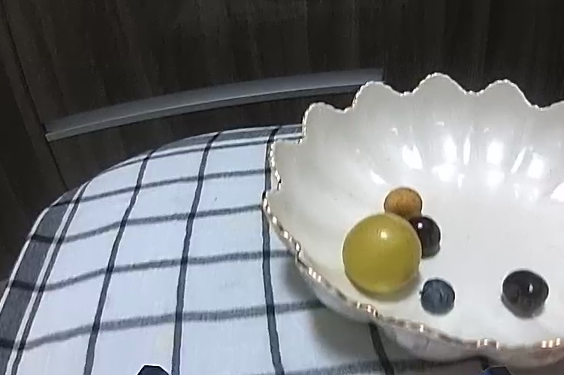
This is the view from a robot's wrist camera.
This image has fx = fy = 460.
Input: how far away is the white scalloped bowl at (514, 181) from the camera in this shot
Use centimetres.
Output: 36.8
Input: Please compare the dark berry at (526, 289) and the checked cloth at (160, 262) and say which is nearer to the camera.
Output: dark berry
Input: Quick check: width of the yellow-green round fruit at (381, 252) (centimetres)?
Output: 4.7
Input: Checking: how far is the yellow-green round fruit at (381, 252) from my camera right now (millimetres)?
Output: 266
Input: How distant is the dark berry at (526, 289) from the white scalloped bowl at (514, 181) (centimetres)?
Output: 14.3
